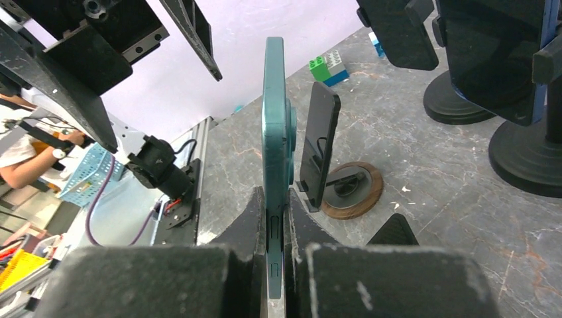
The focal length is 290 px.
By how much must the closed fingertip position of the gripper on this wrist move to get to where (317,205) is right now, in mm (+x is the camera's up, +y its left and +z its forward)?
(-40, -49, 210)

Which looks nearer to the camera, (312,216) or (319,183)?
(319,183)

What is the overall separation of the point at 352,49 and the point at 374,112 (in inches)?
10.05

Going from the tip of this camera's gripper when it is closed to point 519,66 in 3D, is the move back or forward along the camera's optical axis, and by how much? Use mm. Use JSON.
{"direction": "forward", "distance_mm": 23}

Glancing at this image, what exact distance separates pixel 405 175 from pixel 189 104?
26.94 inches

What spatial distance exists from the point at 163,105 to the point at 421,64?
739mm

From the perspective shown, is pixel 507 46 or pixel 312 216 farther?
pixel 312 216

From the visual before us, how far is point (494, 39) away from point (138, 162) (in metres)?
0.551

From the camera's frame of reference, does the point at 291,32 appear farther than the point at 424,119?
Yes

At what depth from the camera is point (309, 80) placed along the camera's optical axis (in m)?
0.681

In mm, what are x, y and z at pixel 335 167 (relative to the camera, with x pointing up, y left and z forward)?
(-12, -86, 447)

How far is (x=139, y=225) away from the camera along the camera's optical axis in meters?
0.678

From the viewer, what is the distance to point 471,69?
0.210 m

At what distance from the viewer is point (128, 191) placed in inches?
33.74

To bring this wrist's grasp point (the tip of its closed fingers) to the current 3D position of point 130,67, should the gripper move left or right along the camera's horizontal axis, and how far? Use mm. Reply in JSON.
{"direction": "left", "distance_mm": 128}

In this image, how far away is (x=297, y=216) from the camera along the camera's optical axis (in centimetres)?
10.0

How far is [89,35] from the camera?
0.709ft

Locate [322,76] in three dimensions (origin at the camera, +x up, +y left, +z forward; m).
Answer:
(0.174, -0.089, 0.598)

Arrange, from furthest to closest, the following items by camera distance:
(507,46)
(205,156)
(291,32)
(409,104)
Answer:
(291,32)
(205,156)
(409,104)
(507,46)

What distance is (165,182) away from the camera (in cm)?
59.8

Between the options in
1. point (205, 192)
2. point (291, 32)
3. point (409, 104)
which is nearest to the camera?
point (409, 104)

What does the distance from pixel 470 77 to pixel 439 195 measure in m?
0.155

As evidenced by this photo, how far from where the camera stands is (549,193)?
26.4 centimetres

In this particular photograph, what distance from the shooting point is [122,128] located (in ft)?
1.765

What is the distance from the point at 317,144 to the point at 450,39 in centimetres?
16.9

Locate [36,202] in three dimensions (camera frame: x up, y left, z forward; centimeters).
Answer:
(-57.1, 328.2, 382.6)

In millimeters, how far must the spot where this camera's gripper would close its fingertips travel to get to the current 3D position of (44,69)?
179
